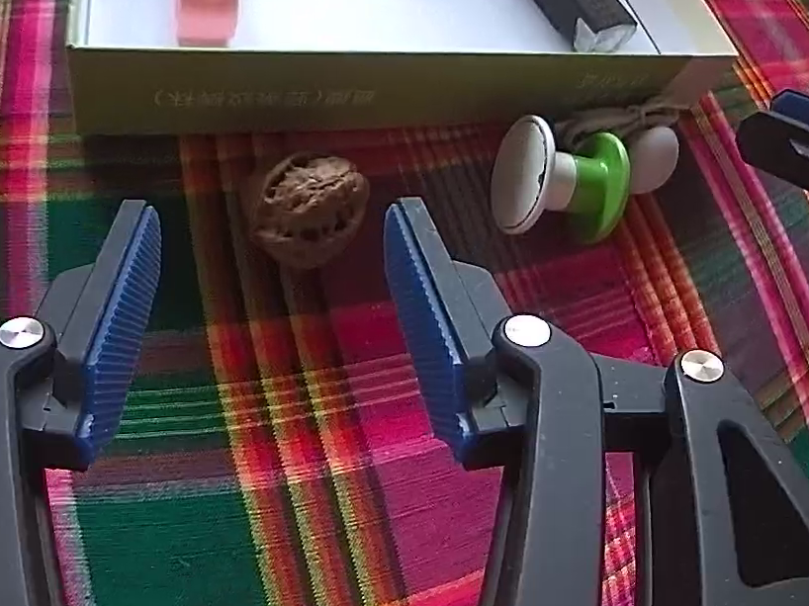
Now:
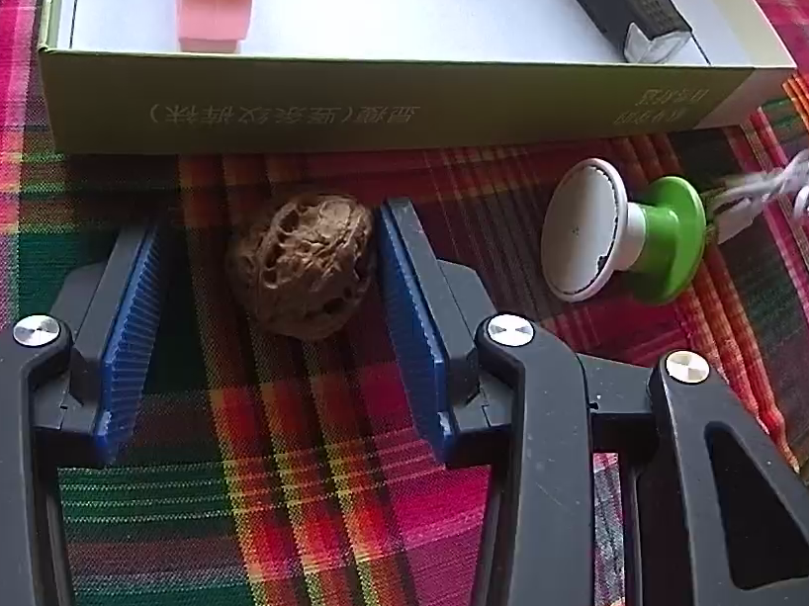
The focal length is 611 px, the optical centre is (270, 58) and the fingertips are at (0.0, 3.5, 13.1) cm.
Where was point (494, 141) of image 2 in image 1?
[453, 122]
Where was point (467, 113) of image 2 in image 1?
[421, 93]
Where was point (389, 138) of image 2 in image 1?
[357, 118]
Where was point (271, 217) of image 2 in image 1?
[255, 179]
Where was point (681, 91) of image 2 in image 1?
[621, 76]
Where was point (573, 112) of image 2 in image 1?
[524, 95]
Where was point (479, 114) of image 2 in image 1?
[432, 94]
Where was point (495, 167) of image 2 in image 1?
[452, 144]
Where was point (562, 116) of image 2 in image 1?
[514, 98]
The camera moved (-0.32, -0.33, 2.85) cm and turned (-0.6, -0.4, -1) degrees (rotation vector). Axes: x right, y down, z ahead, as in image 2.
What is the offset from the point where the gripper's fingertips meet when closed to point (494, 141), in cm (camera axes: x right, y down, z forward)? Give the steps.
Same point in image 1: (453, 122)
Lens distortion: too large to triangulate
Estimated depth ~ 15.1 cm
Right of the camera ~ 5.9 cm
Down from the camera ~ 2.2 cm
From the fingertips = (right, down, depth) - fingertips = (5.9, 2.2, 15.1) - (0.0, 3.5, 13.1) = (5.9, -1.3, 2.0) cm
Between the fingers? no
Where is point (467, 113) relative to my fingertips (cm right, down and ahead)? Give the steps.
Same point in image 1: (421, 93)
Lens distortion: too large to triangulate
Estimated depth ~ 13.7 cm
Right of the camera ~ 4.6 cm
Down from the camera ~ 1.3 cm
From the fingertips = (right, down, depth) - fingertips = (4.6, 1.3, 13.7) - (0.0, 3.5, 13.1) = (4.6, -2.2, 0.6) cm
Between the fingers? no
